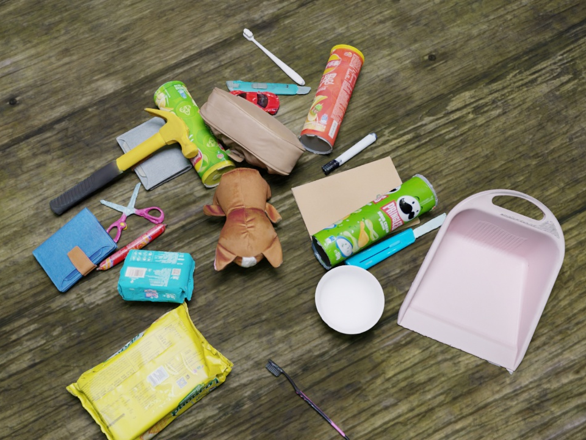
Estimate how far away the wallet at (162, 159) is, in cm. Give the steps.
Opposite edges: (138, 125), (168, 181)
True span across the line of sight ≈ 12.4 cm
Span in the image = √((168 − 138)² + (181 − 125)²) = 64 px
Focal length ≈ 560 px
Distance = focal length × true span ÷ span in the image = 560 × 12.4 ÷ 64 = 108.5 cm
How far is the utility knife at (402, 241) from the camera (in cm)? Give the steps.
Opposite edges: (346, 264), (446, 215)
True span across the line of sight ≈ 20.9 cm
Span in the image = √((446 − 346)² + (264 − 215)²) = 111 px
Distance = focal length × true span ÷ span in the image = 560 × 20.9 ÷ 111 = 105.4 cm
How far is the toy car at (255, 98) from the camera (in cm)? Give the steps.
Opposite edges: (231, 91), (276, 114)
True span across the line of sight ≈ 10.2 cm
Span in the image = √((276 − 231)² + (114 − 91)²) = 51 px
Distance = focal length × true span ÷ span in the image = 560 × 10.2 ÷ 51 = 112.0 cm
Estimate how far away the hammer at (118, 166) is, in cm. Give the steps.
Opposite edges: (49, 206), (194, 144)
True span across the line of sight ≈ 29.8 cm
Span in the image = √((194 − 49)² + (206 − 144)²) = 158 px
Distance = focal length × true span ÷ span in the image = 560 × 29.8 ÷ 158 = 105.6 cm
